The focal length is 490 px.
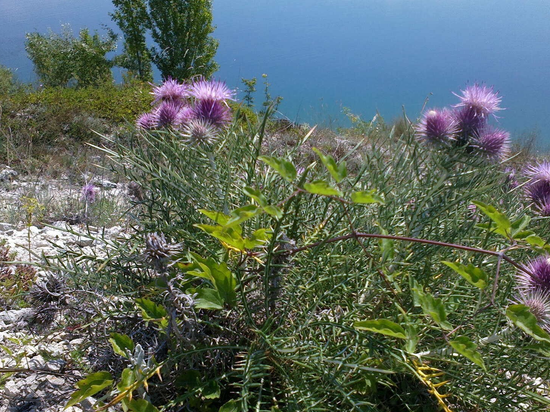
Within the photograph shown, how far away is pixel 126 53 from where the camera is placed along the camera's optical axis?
607 inches

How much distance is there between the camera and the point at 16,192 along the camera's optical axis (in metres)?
4.61

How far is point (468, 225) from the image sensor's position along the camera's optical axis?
64.5 inches

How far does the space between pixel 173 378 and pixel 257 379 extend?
0.27 m

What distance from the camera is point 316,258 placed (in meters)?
1.51

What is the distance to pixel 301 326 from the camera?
137cm

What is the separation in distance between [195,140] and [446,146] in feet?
2.75

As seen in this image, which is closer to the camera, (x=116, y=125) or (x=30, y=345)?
(x=30, y=345)

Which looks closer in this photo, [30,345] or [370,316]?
[370,316]

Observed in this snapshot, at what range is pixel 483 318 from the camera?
146cm

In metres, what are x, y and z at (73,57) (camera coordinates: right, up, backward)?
(-5.89, 4.35, -14.58)

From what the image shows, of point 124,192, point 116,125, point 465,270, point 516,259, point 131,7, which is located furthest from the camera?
point 131,7

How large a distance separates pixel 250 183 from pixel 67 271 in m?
0.73

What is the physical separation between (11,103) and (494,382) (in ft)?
24.8

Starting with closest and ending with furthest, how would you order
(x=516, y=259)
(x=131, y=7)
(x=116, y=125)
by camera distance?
(x=516, y=259), (x=116, y=125), (x=131, y=7)

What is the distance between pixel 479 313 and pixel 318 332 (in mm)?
474

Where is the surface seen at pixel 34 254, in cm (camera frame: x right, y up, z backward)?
(-106, -21, -217)

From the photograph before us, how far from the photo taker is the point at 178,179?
154 centimetres

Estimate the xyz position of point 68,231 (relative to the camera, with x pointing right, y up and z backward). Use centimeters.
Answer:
(-76, -9, -182)

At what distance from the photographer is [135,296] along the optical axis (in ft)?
5.56

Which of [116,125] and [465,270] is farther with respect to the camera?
[116,125]

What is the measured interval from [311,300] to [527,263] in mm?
740

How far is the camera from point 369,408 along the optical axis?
1391 mm
